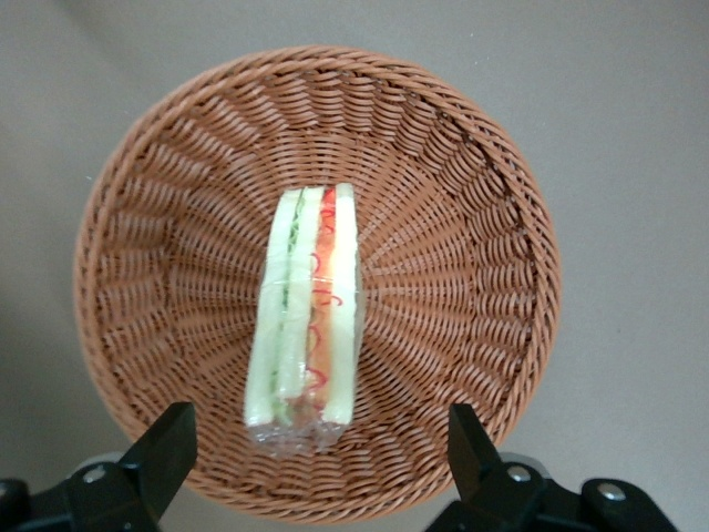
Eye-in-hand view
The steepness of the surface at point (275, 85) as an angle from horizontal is 54°.
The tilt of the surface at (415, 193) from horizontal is 3°.
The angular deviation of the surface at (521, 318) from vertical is 29°.
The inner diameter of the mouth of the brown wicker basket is 0.28 m.
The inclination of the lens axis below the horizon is 84°.
